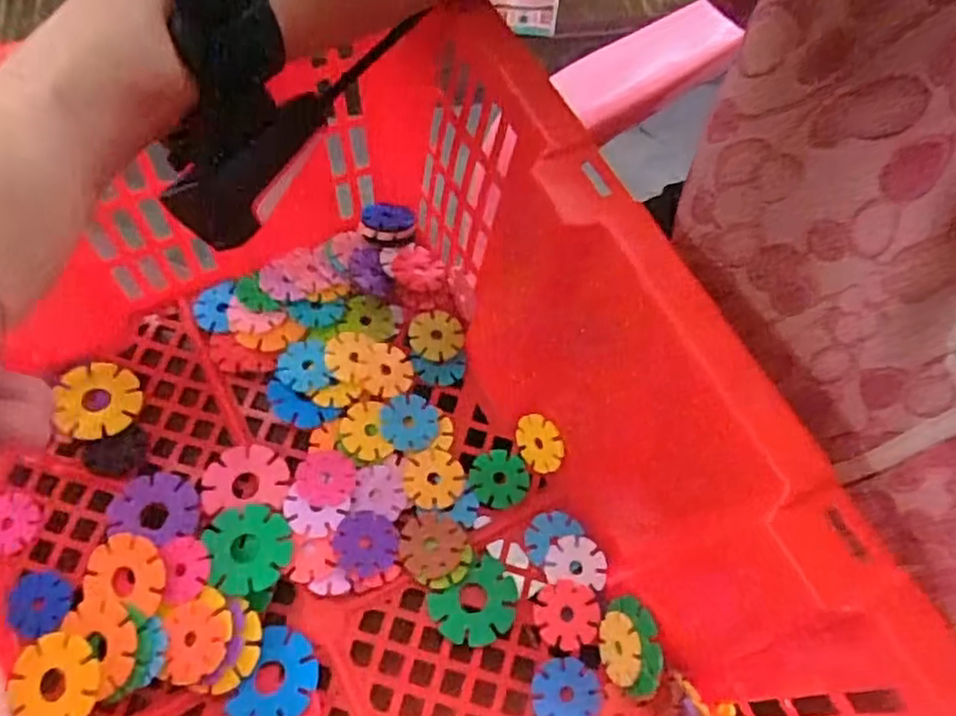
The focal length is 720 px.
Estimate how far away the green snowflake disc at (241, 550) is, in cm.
34.6
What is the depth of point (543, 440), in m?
0.375
